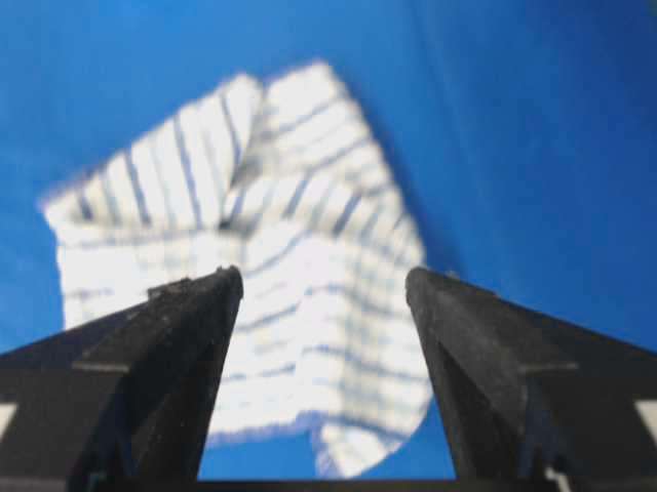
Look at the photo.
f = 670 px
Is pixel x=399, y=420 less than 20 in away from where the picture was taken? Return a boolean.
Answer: true
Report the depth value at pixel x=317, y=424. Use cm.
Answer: About 32.8 cm.
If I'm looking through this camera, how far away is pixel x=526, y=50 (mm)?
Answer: That's 414 mm.
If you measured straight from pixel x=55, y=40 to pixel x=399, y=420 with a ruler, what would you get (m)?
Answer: Straight line: 0.284 m.
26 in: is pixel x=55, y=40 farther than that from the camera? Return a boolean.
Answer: false
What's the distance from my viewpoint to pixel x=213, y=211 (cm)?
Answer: 34.6 cm or so.
